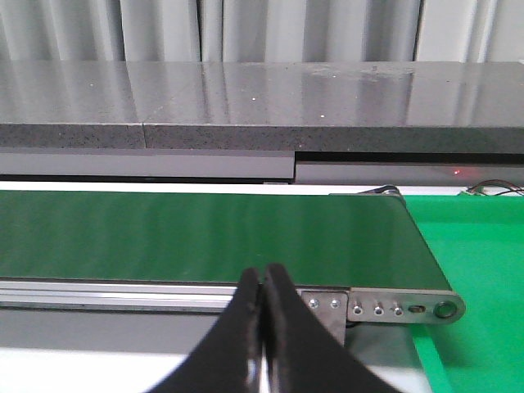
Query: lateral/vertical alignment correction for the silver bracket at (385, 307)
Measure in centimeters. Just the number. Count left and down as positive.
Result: [-8.6, 11.3]
